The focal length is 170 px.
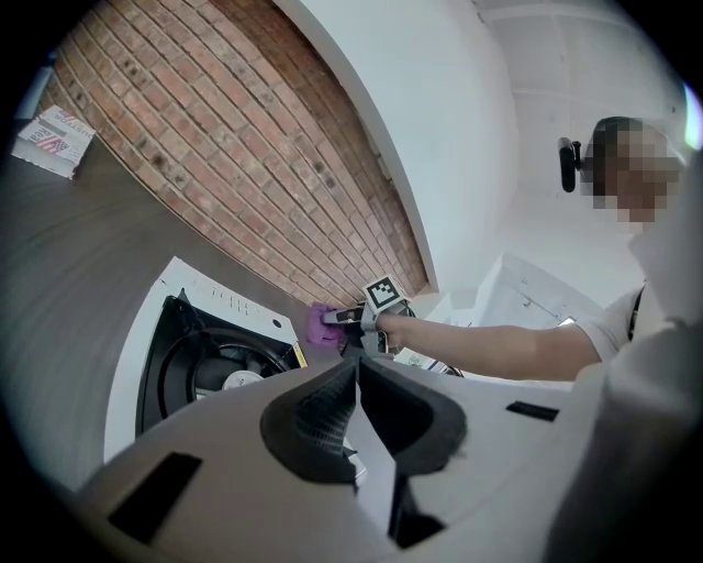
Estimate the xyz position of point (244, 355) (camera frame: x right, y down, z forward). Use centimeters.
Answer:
(-13.7, 10.0, 17.6)

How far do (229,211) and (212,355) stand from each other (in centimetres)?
49.5

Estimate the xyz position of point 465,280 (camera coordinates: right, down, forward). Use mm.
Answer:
(871, 34, 1148)

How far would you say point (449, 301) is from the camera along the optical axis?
1319mm

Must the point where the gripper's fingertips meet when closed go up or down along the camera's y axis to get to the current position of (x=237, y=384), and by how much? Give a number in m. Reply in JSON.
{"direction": "down", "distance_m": 0.062}

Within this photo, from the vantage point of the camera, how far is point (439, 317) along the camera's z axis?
1.355m

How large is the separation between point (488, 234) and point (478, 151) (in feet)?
2.663

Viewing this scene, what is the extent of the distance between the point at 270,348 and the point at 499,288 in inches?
156.72

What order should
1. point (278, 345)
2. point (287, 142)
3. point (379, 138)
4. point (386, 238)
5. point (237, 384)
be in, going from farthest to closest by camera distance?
point (386, 238)
point (379, 138)
point (287, 142)
point (278, 345)
point (237, 384)

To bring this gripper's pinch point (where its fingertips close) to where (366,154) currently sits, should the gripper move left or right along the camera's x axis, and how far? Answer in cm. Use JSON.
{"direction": "right", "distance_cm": 4.6}

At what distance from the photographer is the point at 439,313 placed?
131.4cm

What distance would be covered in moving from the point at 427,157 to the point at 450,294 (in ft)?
3.377

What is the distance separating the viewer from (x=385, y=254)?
2.978 feet

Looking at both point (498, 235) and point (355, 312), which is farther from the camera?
point (498, 235)

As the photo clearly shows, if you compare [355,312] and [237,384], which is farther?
[355,312]

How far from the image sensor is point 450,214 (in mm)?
819

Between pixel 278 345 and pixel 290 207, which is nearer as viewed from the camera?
pixel 278 345

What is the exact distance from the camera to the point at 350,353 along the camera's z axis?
859mm

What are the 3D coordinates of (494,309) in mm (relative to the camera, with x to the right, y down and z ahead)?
(3475, 809, 3304)

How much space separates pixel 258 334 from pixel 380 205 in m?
0.715

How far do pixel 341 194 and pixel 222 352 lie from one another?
2.072 feet

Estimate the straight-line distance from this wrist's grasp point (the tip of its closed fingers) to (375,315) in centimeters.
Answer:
20.6

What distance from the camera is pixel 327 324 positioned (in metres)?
0.368

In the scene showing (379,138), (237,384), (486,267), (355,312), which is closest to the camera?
(237,384)

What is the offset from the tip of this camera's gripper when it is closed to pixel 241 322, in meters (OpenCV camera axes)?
(-0.176, 0.016, 0.108)

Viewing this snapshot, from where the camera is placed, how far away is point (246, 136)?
36.2 cm

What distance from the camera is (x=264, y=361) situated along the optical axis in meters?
0.197
